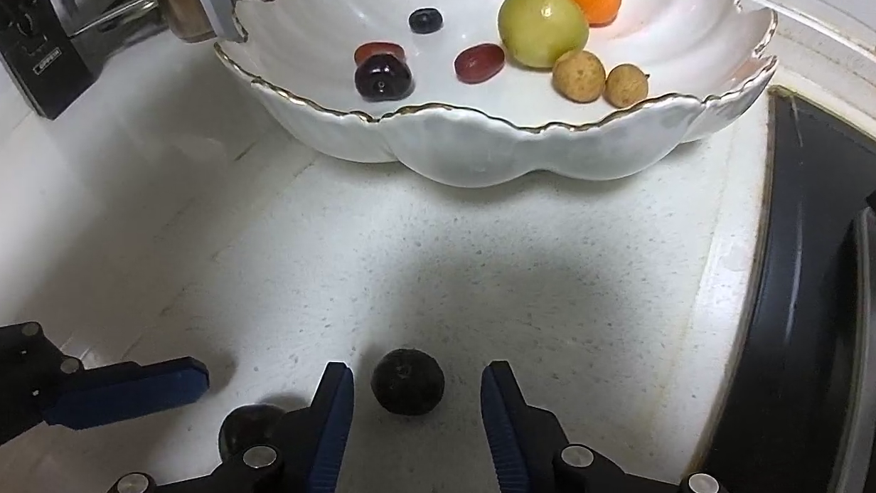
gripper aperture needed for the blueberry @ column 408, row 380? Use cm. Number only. 2.3
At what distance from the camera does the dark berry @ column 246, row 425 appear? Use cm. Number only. 11.8
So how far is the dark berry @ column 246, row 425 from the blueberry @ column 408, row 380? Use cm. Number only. 5.2
